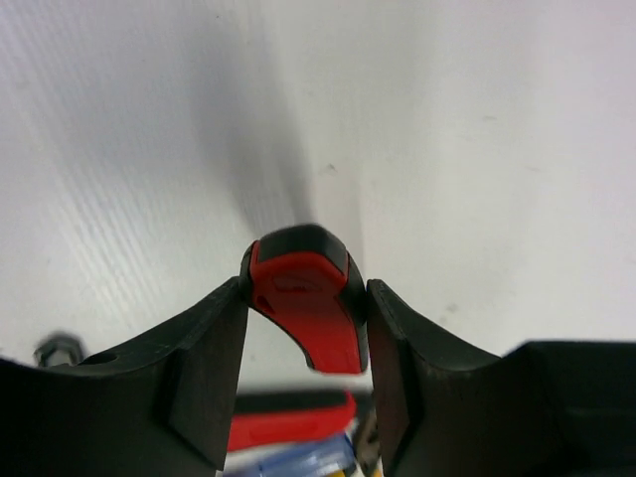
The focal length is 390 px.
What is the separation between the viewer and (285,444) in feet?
0.822

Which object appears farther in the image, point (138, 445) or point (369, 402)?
point (369, 402)

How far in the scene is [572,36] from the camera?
0.686ft

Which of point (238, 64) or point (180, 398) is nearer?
point (180, 398)

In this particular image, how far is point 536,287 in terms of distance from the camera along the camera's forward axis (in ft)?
0.952

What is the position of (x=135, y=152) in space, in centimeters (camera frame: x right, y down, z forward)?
(-8.2, -4.0, 17.0)

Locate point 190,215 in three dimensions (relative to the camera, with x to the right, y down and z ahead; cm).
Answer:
(-6.4, -1.4, 18.9)

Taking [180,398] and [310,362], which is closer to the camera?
[180,398]

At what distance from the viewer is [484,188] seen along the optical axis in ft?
0.772

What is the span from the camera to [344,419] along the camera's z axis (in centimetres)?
25.7

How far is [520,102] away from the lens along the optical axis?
217 millimetres

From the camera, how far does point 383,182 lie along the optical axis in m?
0.213

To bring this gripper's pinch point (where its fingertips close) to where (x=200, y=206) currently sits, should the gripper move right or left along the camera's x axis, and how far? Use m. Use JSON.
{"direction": "left", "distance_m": 0.053}

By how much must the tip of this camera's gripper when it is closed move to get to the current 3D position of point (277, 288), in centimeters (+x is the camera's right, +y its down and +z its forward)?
(-0.8, -0.2, -2.2)

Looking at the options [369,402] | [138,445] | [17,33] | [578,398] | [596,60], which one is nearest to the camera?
[578,398]

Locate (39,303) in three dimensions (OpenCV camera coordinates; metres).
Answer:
(-0.136, 0.029, 0.185)

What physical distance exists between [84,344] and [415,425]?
0.633 feet

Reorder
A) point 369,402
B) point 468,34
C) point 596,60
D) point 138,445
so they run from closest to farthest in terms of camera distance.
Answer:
point 138,445 < point 468,34 < point 596,60 < point 369,402

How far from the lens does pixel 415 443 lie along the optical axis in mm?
73

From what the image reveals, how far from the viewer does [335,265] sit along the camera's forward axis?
0.409ft

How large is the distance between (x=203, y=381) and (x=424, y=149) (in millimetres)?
169

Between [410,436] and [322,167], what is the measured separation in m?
0.147

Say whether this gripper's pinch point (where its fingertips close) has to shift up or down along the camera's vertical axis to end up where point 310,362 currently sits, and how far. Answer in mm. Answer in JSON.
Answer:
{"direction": "down", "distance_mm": 36}

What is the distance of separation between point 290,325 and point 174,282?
86 mm

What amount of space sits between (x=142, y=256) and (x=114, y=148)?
0.175 ft

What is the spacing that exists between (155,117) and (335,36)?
8.8cm

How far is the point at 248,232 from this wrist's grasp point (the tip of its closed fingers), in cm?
6.5
